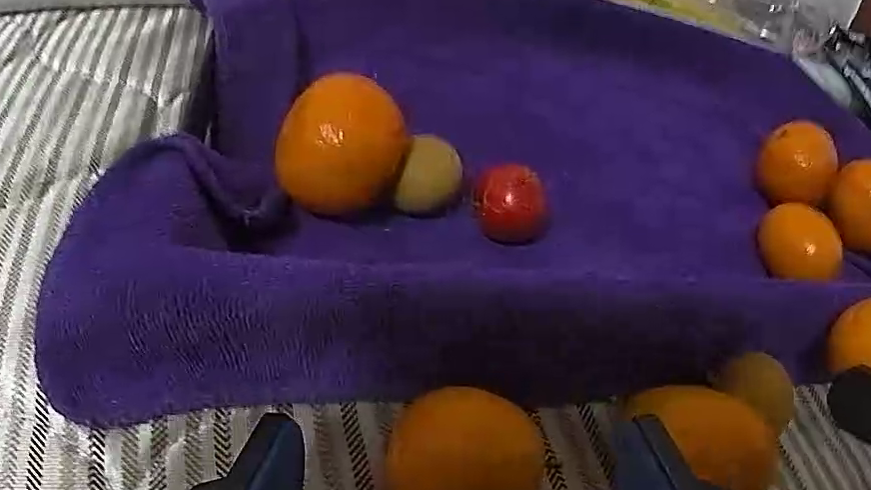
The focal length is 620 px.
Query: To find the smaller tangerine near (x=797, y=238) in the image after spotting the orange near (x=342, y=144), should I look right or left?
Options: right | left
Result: right
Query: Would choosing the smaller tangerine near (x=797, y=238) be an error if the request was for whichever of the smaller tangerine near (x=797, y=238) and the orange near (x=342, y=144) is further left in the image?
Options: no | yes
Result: yes
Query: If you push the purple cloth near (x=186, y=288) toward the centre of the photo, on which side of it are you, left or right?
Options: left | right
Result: left
